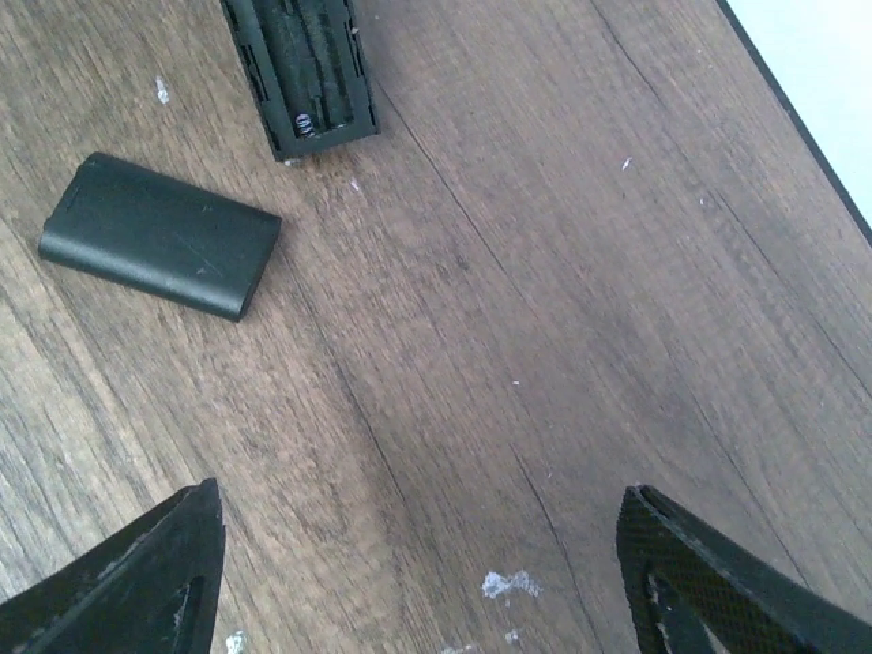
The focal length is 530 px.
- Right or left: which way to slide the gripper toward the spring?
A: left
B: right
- A
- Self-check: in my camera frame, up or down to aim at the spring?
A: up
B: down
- A
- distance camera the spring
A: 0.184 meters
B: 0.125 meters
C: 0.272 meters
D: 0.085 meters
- A
